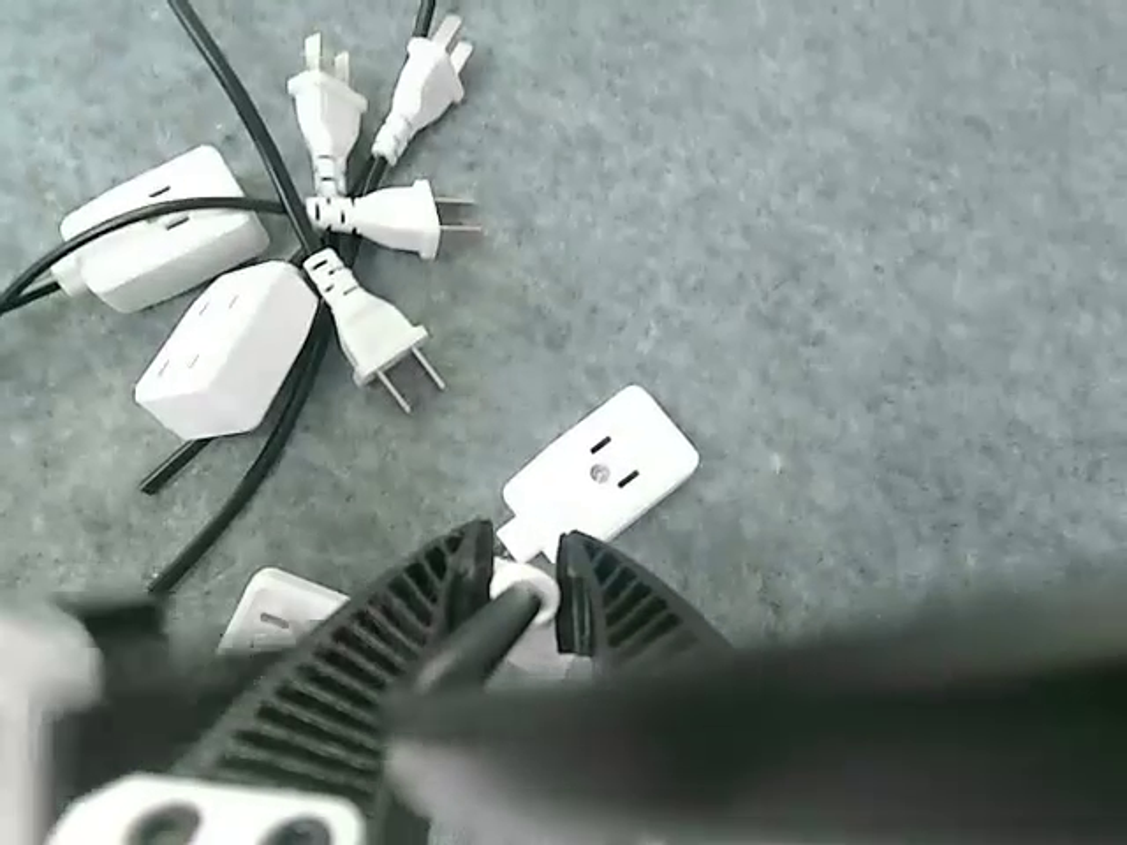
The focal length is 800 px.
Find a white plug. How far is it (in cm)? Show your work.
Pixel: (213, 379)
Endpoints: (177, 434), (293, 266)
Size in the image = sqrt((293 - 177)**2 + (434 - 266)**2) = 204 px
Physical size ~ 5.5 cm
Distance = focal length * physical size / size in the image = 800 * 5.5 / 204 = 21.6 cm
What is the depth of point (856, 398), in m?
0.26
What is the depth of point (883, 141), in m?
0.29
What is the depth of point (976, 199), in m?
0.28
